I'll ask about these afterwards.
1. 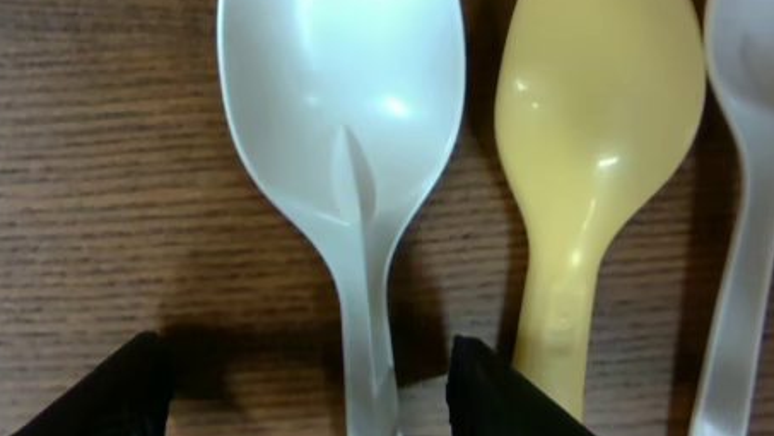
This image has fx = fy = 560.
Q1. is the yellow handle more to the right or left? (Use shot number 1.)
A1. right

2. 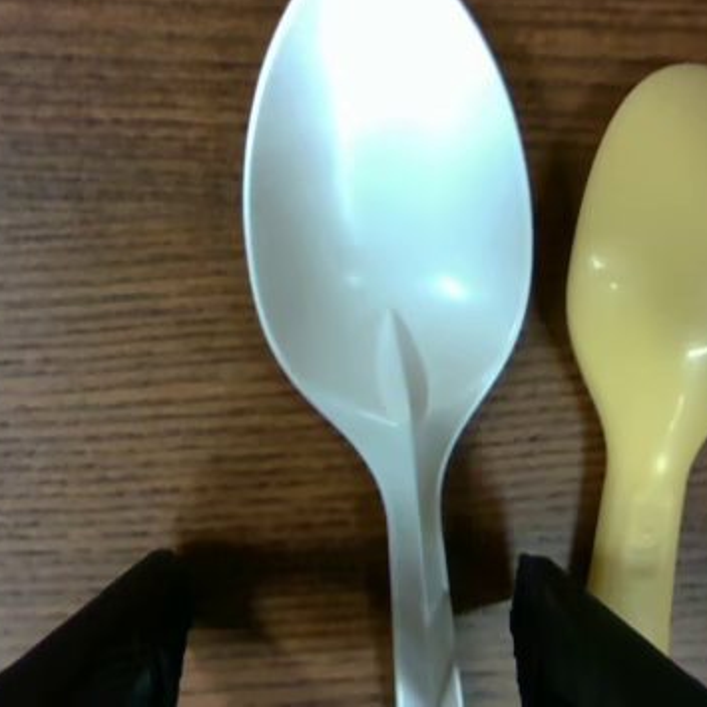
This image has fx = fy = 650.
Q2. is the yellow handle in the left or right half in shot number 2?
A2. right

